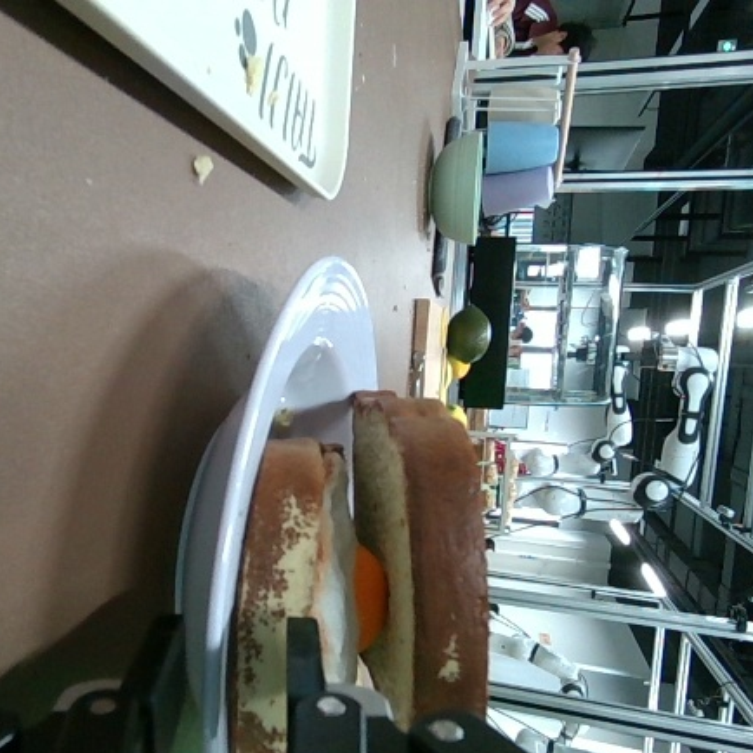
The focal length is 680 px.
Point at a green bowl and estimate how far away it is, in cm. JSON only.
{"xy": [458, 165], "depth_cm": 79.5}
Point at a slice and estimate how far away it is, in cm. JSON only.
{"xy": [417, 477], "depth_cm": 17.7}
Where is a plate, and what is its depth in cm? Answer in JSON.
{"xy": [332, 365], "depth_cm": 27.3}
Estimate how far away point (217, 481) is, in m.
0.182
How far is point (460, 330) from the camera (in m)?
1.023
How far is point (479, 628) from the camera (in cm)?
16.8
